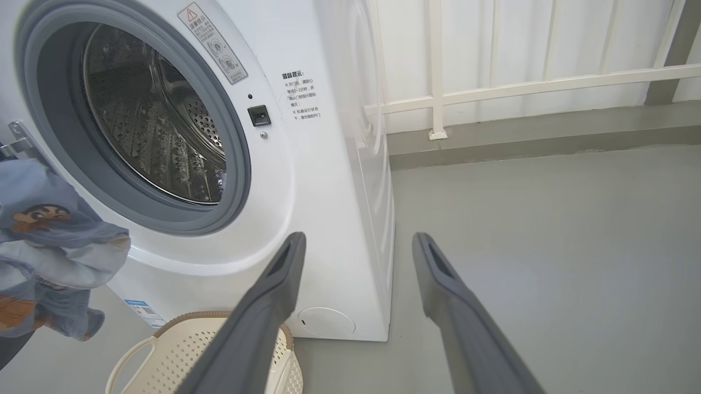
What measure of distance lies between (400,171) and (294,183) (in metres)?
0.823

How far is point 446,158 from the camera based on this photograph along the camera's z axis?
1059 millimetres

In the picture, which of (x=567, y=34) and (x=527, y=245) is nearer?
(x=527, y=245)

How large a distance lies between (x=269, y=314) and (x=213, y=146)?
73.7 centimetres

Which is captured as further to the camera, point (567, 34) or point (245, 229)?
point (567, 34)

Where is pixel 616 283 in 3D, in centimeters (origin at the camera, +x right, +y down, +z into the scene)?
(54.5, 17.3, 53.0)

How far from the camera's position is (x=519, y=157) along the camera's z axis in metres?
1.017

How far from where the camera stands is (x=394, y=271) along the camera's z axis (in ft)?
2.228

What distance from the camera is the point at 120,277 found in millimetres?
534

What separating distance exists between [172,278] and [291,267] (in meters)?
0.544

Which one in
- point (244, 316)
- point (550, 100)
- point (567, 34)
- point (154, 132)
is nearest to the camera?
point (244, 316)

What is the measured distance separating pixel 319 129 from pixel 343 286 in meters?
0.263

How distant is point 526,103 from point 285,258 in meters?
1.317

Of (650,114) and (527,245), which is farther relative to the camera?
(650,114)

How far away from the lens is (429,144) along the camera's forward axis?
42.74 inches

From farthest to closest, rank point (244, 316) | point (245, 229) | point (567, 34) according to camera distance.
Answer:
point (567, 34), point (245, 229), point (244, 316)

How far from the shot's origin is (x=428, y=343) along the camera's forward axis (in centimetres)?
51.4

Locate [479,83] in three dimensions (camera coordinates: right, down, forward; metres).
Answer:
(0.487, -0.440, 1.005)

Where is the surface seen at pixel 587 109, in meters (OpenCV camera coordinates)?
(0.972, -0.373, 1.067)

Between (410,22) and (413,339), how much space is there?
3.169 ft

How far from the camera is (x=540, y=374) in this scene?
43.0 centimetres

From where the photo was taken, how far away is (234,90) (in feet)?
0.976

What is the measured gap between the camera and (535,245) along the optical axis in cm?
65.8
